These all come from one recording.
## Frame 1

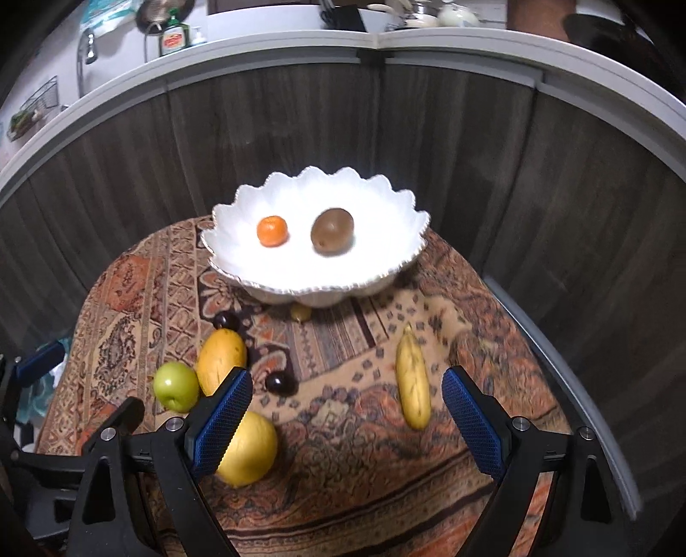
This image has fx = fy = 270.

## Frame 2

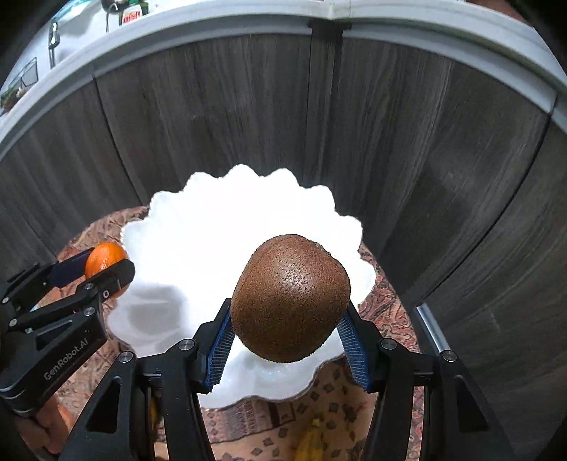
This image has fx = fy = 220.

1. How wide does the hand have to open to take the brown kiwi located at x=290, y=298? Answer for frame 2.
0.047 m.
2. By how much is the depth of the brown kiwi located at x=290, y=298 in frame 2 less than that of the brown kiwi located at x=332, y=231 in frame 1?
0.240 m.
